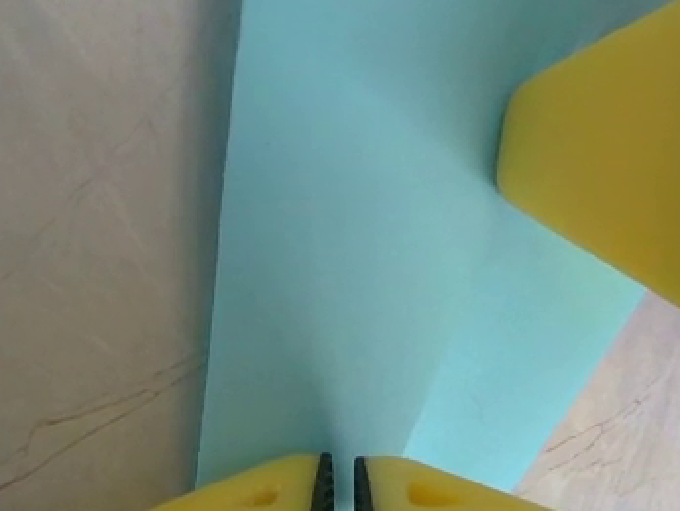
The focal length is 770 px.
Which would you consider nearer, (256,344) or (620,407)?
(256,344)

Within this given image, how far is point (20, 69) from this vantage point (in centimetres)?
6.8

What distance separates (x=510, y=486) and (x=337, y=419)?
0.046 meters

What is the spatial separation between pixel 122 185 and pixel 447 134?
1.72 inches

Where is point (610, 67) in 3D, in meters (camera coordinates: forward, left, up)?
(0.082, -0.029, 0.020)

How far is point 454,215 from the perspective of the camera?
106mm

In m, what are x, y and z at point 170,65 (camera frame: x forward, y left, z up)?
(0.077, 0.017, 0.019)

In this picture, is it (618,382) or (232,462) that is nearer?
(232,462)

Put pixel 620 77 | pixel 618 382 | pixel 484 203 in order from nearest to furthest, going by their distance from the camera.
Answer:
pixel 620 77, pixel 484 203, pixel 618 382

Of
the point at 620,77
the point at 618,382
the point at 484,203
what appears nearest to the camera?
the point at 620,77

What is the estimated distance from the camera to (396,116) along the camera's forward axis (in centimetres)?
9.5

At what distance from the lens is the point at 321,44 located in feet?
0.282

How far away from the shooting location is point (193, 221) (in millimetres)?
83

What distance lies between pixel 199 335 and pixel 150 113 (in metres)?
0.026

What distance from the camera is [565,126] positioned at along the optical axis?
0.089 m

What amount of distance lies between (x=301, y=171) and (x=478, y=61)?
0.101 ft

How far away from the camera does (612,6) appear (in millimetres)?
123

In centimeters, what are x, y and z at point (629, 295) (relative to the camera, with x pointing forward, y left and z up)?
(13.9, -5.2, -0.7)

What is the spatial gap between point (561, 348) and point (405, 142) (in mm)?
55

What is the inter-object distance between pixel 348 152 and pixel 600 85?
0.097 feet

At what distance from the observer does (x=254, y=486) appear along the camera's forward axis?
3.25 inches

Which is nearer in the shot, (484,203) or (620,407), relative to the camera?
(484,203)

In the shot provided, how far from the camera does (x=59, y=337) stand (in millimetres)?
76
